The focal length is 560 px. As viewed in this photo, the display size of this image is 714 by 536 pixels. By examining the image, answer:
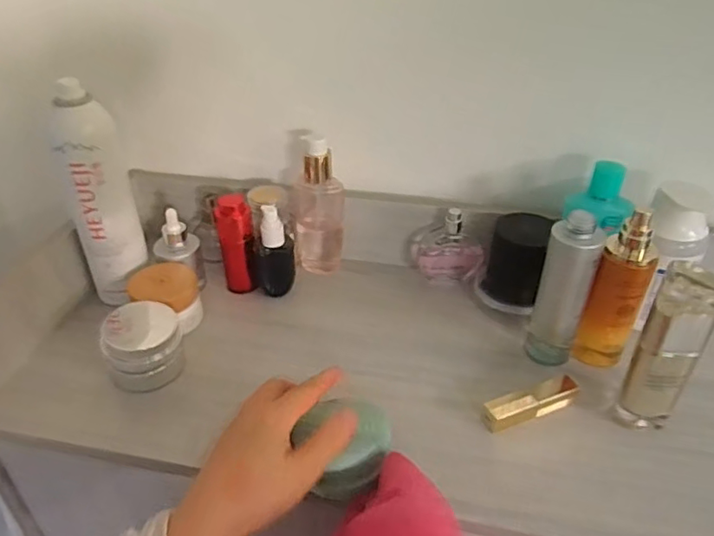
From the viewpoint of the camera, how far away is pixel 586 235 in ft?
1.51

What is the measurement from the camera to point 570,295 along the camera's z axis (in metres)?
0.48

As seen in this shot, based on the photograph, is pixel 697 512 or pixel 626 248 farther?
pixel 626 248

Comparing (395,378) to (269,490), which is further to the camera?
(395,378)

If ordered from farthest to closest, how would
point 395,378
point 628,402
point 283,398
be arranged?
1. point 395,378
2. point 628,402
3. point 283,398

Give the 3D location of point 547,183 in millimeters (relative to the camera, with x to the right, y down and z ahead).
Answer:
(199, -88, 589)

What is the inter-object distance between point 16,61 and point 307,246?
1.481ft

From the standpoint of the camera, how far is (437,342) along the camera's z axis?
0.55 metres

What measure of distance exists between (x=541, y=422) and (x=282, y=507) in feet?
0.74

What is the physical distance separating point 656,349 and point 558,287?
93mm

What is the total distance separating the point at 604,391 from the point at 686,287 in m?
0.14

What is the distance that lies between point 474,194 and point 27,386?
489 mm

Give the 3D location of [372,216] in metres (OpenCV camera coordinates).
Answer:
(0.018, -0.061, 0.673)

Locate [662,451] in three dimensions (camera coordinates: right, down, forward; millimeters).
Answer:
(242, 145, 447)

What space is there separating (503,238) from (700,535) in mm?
284

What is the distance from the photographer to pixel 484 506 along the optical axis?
0.41 metres

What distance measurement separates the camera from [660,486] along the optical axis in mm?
423

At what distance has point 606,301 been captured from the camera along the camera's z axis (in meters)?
0.48

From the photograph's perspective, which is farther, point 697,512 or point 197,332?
point 197,332

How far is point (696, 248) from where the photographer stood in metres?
0.51

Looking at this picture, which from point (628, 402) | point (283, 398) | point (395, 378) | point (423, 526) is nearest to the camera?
point (423, 526)

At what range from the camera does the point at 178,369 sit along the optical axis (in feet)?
1.68

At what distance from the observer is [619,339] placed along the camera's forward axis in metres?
0.50
